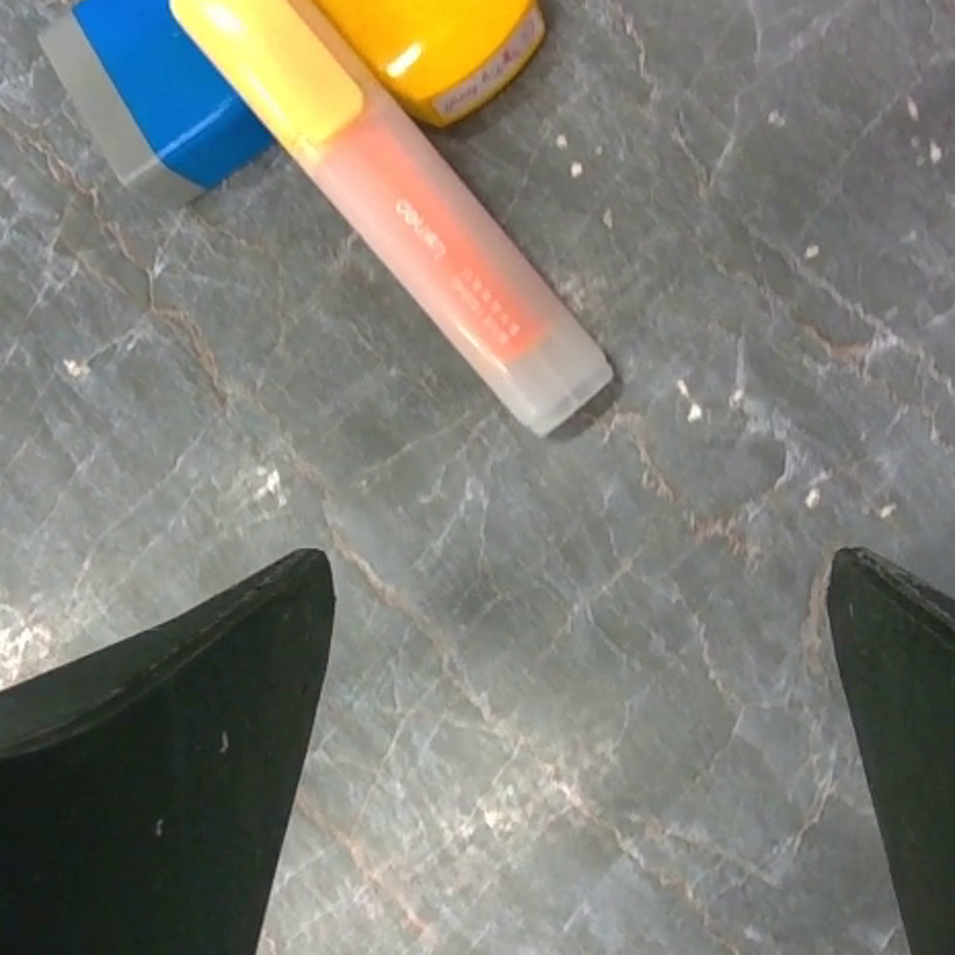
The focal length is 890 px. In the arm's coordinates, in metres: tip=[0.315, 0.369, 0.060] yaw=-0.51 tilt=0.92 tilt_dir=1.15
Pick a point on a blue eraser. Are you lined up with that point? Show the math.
Blue eraser: pixel (173, 128)
Spot straight below the gripper: (608, 546)
Error right in the image ≈ -0.092 m
Error up in the image ≈ 0.091 m
Image right, in the arm's axes = (cos(yaw), sin(yaw)) = (cos(-0.51), sin(-0.51)) = (0.873, -0.488)
Image up, in the arm's axes = (-sin(yaw), cos(yaw)) = (0.488, 0.873)
Move = error right × image right + error up × image up = -0.092 × (0.873, -0.488) + 0.091 × (0.488, 0.873) = (-0.036, 0.124) m
Target = tip + move = (0.315, 0.369) + (-0.036, 0.124) = (0.279, 0.493) m
Distance to move = √((-0.036)² + 0.124²) = 0.129 m
Lined up (within 0.02 m)? 0.129 ≥ 0.02, so no
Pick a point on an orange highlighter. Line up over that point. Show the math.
Orange highlighter: pixel (251, 19)
Spot straight below the gripper: (608, 546)
Error right in the image ≈ -0.067 m
Error up in the image ≈ 0.105 m
Image right, in the arm's axes = (cos(yaw), sin(yaw)) = (cos(-0.51), sin(-0.51)) = (0.873, -0.488)
Image up, in the arm's axes = (-sin(yaw), cos(yaw)) = (0.488, 0.873)
Move = error right × image right + error up × image up = -0.067 × (0.873, -0.488) + 0.105 × (0.488, 0.873) = (-0.007, 0.124) m
Target = tip + move = (0.315, 0.369) + (-0.007, 0.124) = (0.308, 0.493) m
Distance to move = √((-0.007)² + 0.124²) = 0.124 m
Lined up before moving (within 0.02 m)? 0.124 ≥ 0.02, so no
